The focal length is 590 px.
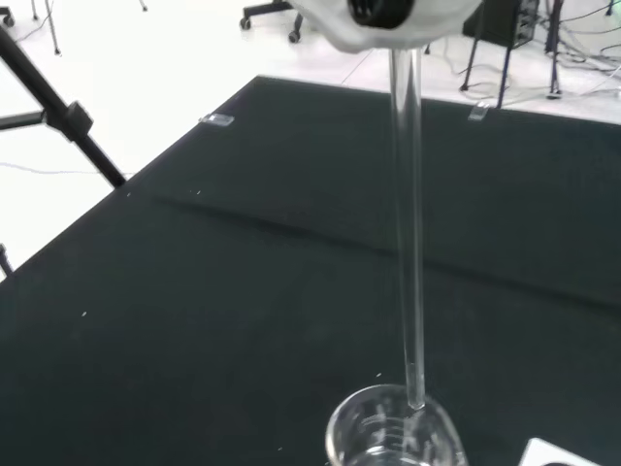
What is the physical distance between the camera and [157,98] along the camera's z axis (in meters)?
2.711

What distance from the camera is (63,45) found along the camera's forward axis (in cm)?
326.1

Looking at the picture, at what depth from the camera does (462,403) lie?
447 mm

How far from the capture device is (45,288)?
0.567 meters

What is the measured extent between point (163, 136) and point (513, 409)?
2196 millimetres

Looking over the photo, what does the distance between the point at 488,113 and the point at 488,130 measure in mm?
47

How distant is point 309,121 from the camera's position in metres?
0.802

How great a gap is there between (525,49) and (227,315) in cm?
281.0

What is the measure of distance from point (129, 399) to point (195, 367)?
0.055 metres

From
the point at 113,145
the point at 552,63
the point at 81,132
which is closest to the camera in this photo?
the point at 81,132

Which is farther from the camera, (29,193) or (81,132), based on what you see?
(29,193)

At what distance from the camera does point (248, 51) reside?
310.0 cm

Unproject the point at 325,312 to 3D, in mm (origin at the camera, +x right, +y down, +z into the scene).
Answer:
(11, 69, 524)

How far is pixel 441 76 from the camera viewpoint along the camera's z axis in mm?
2703

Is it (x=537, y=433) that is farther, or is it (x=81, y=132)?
(x=81, y=132)

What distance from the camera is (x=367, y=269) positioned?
0.565m

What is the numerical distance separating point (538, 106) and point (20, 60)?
2226mm

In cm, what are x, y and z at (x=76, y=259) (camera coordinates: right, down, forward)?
(-23.8, 2.6, 59.9)

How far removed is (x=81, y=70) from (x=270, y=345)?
9.420 feet

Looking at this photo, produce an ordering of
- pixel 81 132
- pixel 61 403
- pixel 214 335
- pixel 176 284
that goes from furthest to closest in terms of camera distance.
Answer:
pixel 81 132, pixel 176 284, pixel 214 335, pixel 61 403

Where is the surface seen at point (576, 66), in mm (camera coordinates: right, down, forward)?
(1203, -766, 2733)

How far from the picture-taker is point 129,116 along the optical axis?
2.584 m
